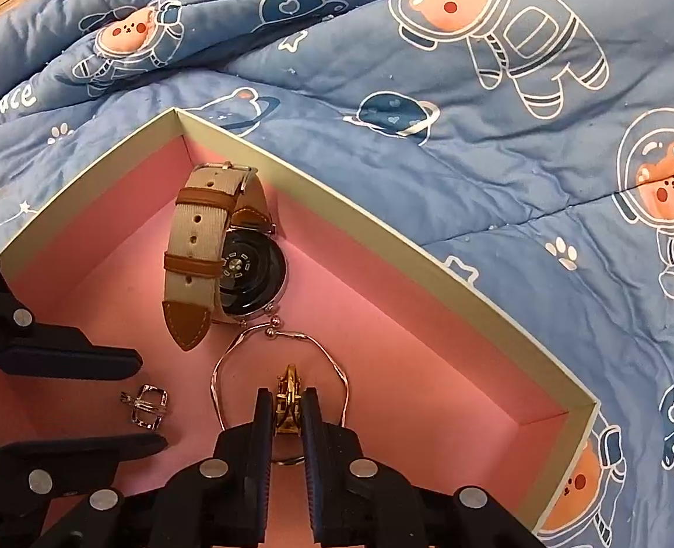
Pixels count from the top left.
What distance separates the spot at pixel (64, 190) from the camera in centimetres? Round it. Just the number.
11
depth from camera for the spot at pixel (568, 235)
(in centimetres) Round it. Just the number.
16
Which one is closer up, the spot at pixel (516, 153) or the spot at pixel (344, 227)?
spot at pixel (344, 227)
How long would a straight line from the spot at pixel (64, 190) to the spot at pixel (516, 153) be in centimetres? Round it. Just the number.
21
Checking: how far is the spot at pixel (386, 108) from my camera right now in centimetres? Round it. Just the number.
19
